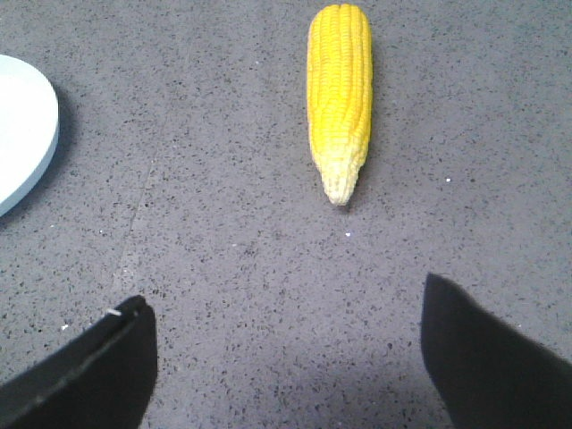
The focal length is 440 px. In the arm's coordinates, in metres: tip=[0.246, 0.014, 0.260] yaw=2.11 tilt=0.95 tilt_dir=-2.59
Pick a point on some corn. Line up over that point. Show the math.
Corn: at (340, 99)
Spot straight below the gripper: (303, 417)
Offset right in the picture ≈ 0.035 m
Offset up in the picture ≈ 0.190 m
Picture right, in the arm's axes = (cos(yaw), sin(yaw)) = (cos(2.11), sin(2.11)) = (-0.513, 0.858)
Picture up, in the arm's axes = (-sin(yaw), cos(yaw)) = (-0.858, -0.513)
Move = offset right × picture right + offset up × picture up = 0.035 × (-0.513, 0.858) + 0.190 × (-0.858, -0.513) = (-0.181, -0.067) m
Target = tip + move = (0.246, 0.014) + (-0.181, -0.067) = (0.065, -0.053) m
Length of the move = √((-0.181)² + (-0.067)²) = 0.193 m
Lined up already (within 0.02 m)? 0.193 ≥ 0.02, so no
